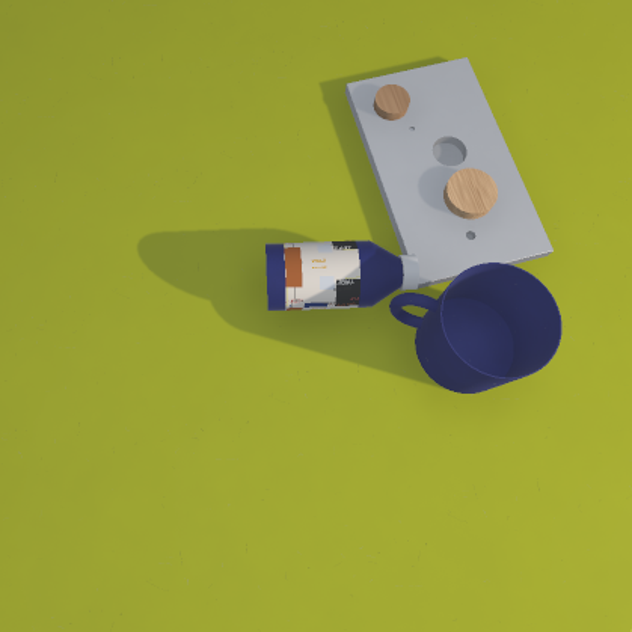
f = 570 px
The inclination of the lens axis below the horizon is 74°.
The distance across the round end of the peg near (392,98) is 33 mm.
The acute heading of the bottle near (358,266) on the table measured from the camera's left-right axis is 3°.
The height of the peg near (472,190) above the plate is 12 mm.
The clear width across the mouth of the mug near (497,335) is 85 mm.
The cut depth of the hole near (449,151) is 11 mm.
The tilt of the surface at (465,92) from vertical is 90°.
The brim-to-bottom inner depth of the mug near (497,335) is 81 mm.
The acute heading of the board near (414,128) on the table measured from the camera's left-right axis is 74°.
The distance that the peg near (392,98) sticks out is 11 mm.
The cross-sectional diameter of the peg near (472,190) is 46 mm.
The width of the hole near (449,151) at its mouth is 32 mm.
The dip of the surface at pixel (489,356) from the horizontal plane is 0°.
